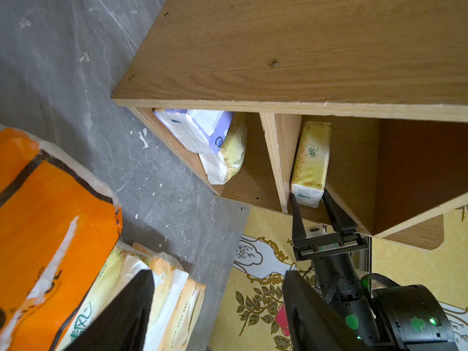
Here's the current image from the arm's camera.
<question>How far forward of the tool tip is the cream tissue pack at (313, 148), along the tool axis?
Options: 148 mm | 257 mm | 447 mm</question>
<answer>257 mm</answer>
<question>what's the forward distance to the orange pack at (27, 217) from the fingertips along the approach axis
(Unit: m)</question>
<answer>0.017 m</answer>
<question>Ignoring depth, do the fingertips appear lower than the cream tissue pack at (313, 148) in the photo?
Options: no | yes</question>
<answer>yes</answer>
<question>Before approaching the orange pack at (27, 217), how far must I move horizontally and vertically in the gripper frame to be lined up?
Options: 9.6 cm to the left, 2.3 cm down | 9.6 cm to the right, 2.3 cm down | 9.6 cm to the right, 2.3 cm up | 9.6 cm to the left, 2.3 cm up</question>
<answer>9.6 cm to the left, 2.3 cm up</answer>
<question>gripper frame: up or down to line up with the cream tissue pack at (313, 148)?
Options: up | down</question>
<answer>down</answer>
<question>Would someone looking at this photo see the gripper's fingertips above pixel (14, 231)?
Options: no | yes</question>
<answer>no</answer>
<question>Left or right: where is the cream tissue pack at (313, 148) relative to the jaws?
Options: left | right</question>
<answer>right</answer>
